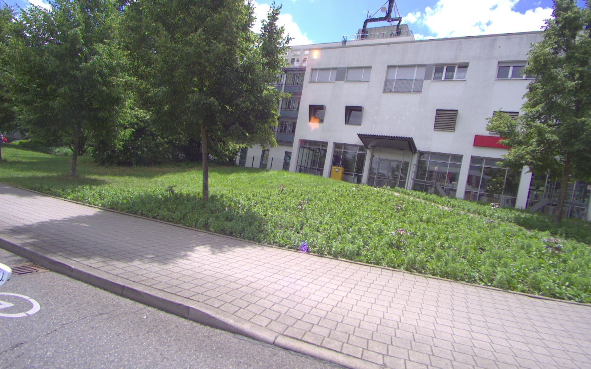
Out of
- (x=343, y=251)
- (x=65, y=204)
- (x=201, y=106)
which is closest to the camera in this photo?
(x=343, y=251)

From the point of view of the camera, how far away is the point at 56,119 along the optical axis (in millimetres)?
13956

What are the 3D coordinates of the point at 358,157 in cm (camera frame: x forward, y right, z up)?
(3431, 697, 382)

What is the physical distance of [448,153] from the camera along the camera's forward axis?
76.1 ft

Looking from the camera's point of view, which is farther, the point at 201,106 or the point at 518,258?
the point at 201,106

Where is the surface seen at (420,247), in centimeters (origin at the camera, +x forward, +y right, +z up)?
(750, 304, -129)

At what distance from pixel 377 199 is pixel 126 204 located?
9.66 meters

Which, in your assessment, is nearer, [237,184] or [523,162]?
[523,162]

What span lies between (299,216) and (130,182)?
32.7 ft

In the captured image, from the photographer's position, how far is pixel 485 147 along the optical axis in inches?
866

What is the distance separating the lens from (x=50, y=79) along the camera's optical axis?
12.7 m

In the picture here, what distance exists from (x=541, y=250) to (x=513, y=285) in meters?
2.89

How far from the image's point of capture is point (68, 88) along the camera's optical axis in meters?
12.4

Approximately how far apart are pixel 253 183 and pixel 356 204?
21.3ft

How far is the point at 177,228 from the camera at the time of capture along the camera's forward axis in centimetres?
756

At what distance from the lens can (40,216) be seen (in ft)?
23.4

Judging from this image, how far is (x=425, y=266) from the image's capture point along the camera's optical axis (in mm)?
5970

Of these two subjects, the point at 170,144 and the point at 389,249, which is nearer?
the point at 389,249

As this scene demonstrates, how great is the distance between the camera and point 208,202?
10087 millimetres

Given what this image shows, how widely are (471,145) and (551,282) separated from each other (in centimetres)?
1958

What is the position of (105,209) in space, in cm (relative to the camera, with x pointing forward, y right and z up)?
(884, -557, -48)

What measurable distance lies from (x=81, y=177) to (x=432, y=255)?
15329mm

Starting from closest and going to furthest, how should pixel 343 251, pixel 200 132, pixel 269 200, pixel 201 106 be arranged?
pixel 343 251
pixel 201 106
pixel 200 132
pixel 269 200
